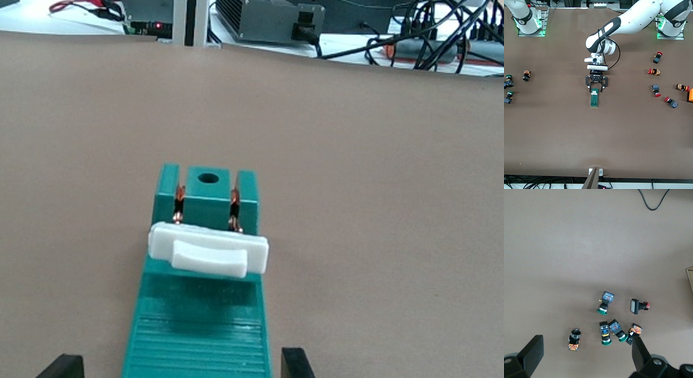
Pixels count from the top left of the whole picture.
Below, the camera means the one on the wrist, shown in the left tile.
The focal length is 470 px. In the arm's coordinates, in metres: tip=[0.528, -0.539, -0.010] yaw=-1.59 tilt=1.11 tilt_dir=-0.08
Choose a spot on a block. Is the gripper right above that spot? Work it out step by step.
Block: at (198, 318)
Going straight down, the gripper lands at: (182, 367)
Error right in the image ~ 0.003 m
Error up in the image ~ -0.006 m, after correcting for the viewing angle (in raw pixels, the point is above the landing spot)
Image right, in the arm's axes = (cos(yaw), sin(yaw)) = (cos(-1.59), sin(-1.59)) = (-0.019, -1.000)
Image up, in the arm's axes = (-sin(yaw), cos(yaw)) = (1.000, -0.019)
Move = error right * image right + error up * image up = 0.003 * (-0.019, -1.000) + (-0.006) * (1.000, -0.019) = (-0.006, -0.003) m
Goal = tip + move = (0.528, -0.539) + (-0.006, -0.003) = (0.522, -0.542) m
Length of the move = sqrt((-0.006)**2 + (-0.003)**2) = 0.007 m
Lined up (within 0.02 m)? 0.007 < 0.02, so yes
